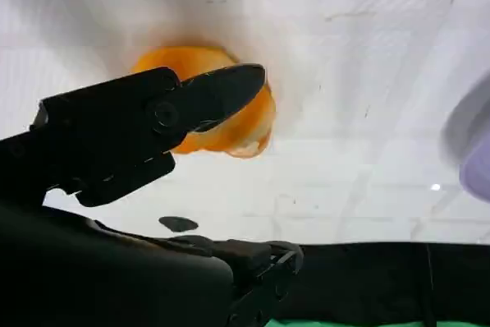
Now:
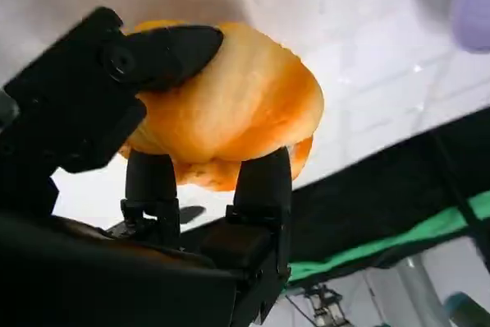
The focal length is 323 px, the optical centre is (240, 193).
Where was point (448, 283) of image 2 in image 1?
out of view
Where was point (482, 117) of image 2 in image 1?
[474, 252]
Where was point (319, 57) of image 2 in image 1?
[352, 145]
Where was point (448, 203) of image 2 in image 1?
[418, 317]
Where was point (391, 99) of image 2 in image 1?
[398, 202]
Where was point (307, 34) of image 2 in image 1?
[349, 125]
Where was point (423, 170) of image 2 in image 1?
[406, 277]
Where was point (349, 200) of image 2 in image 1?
[328, 275]
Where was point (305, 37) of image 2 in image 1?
[347, 127]
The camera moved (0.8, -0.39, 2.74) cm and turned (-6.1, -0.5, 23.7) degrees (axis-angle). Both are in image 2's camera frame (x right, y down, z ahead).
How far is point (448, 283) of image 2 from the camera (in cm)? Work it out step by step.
Match in image 1: out of view, so can't triangulate
Depth by eye ≈ 141.2 cm
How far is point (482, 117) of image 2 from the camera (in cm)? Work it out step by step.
Match in image 1: (474, 252)
Lens distortion: small
With the camera's turn undone = (474, 252) rotated by (6.1, 0.5, -23.7) degrees = (476, 118)
Shift in x = 476 - 482 = -6 px, too small to triangulate
Depth by eye ≈ 69.0 cm
